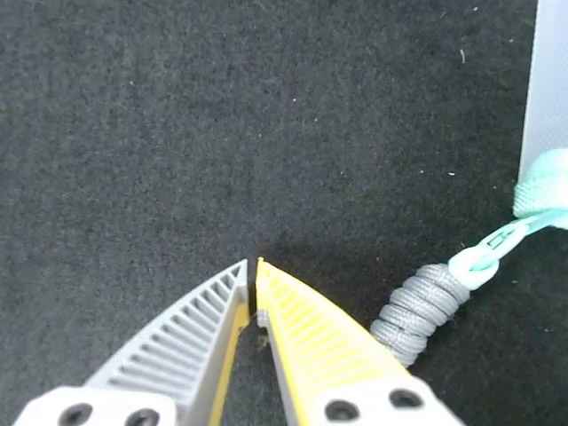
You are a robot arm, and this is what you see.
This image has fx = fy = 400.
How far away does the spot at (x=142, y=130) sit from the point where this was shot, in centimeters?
14.2 cm.
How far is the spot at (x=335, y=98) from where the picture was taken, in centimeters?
14.4 cm.
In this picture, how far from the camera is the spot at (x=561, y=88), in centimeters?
14.6 cm.
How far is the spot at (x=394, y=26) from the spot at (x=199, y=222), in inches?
3.9 in.
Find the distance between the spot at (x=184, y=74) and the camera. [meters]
0.143 m.
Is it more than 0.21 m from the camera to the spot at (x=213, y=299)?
No.
